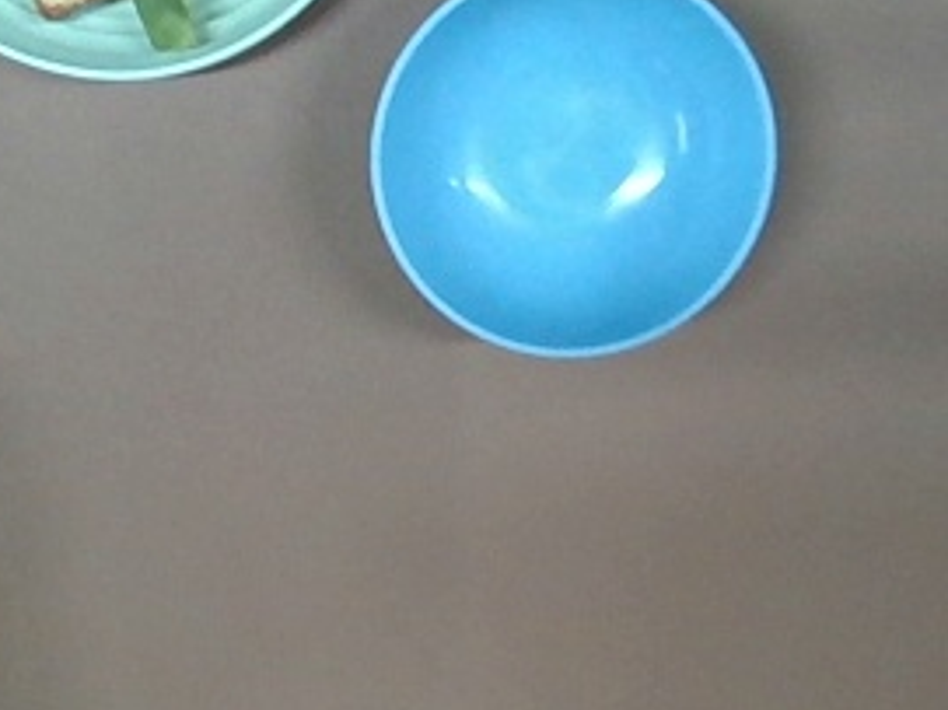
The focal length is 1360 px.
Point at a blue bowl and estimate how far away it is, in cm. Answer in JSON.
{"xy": [571, 127], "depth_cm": 49.0}
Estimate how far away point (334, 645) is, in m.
0.576
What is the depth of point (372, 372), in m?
0.537
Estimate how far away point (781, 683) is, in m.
0.577
